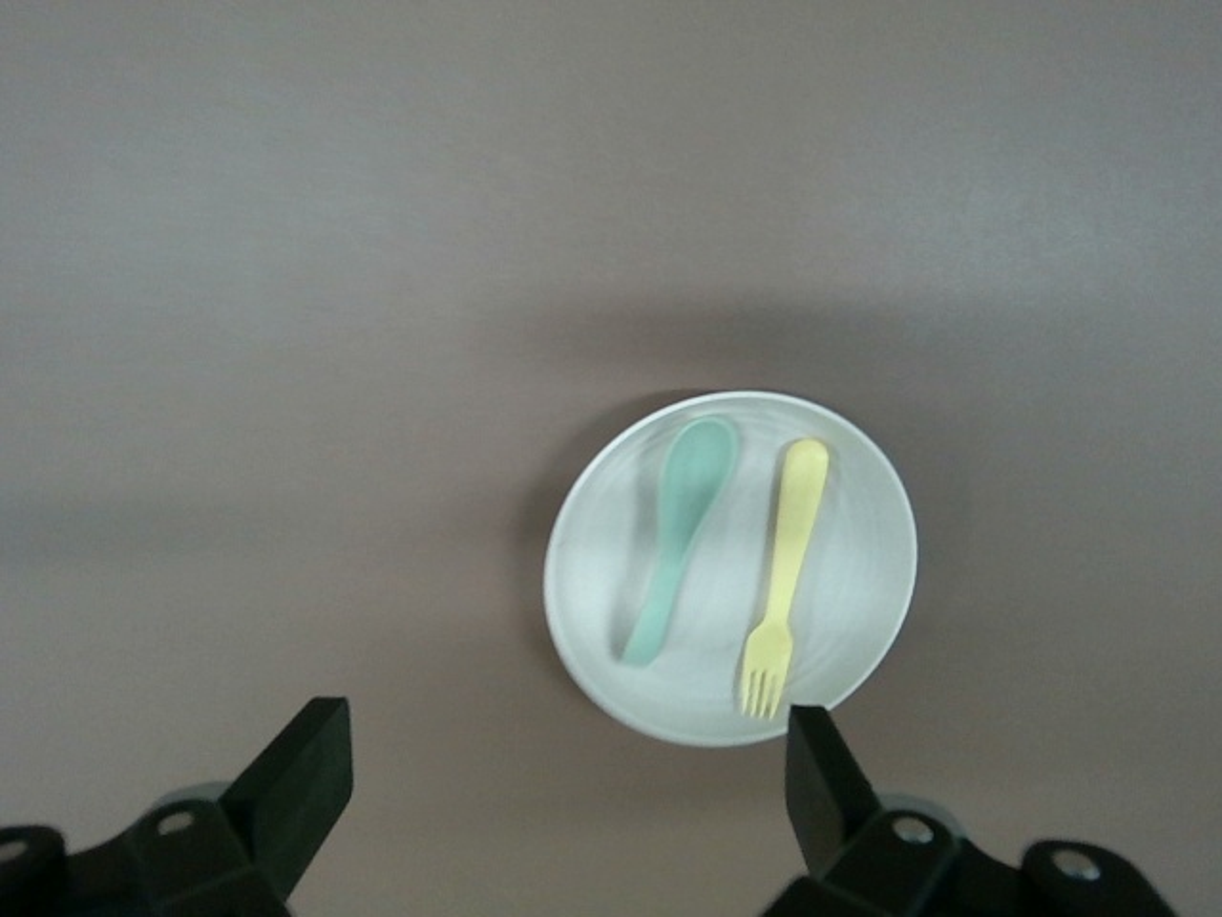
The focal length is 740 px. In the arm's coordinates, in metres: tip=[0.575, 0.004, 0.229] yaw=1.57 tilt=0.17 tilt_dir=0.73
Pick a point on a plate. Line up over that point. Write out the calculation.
Plate: at (860, 572)
Going straight down, the gripper lands at: (547, 493)
Error right in the image ≈ 0.172 m
Error up in the image ≈ -0.052 m
Image right, in the arm's axes = (cos(yaw), sin(yaw)) = (cos(1.57), sin(1.57)) = (0.001, 1.000)
Image up, in the arm's axes = (-sin(yaw), cos(yaw)) = (-1.000, 0.001)
Move = error right · image right + error up · image up = 0.172 · (0.001, 1.000) + (-0.052) · (-1.000, 0.001) = (0.052, 0.172) m
New position = tip + move = (0.575, 0.004) + (0.052, 0.172) = (0.627, 0.176) m
Length of the move = √(0.052² + 0.172²) = 0.180 m
Lined up already (within 0.02 m)? 0.180 ≥ 0.02, so no
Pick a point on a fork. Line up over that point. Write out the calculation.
Fork: at (804, 472)
Going straight down, the gripper lands at: (547, 493)
Error right in the image ≈ 0.136 m
Error up in the image ≈ 0.008 m
Image right, in the arm's axes = (cos(yaw), sin(yaw)) = (cos(1.57), sin(1.57)) = (0.001, 1.000)
Image up, in the arm's axes = (-sin(yaw), cos(yaw)) = (-1.000, 0.001)
Move = error right · image right + error up · image up = 0.136 · (0.001, 1.000) + 0.008 · (-1.000, 0.001) = (-0.008, 0.136) m
New position = tip + move = (0.575, 0.004) + (-0.008, 0.136) = (0.567, 0.140) m
Length of the move = √((-0.008)² + 0.136²) = 0.136 m
Lined up already (within 0.02 m)? 0.136 ≥ 0.02, so no
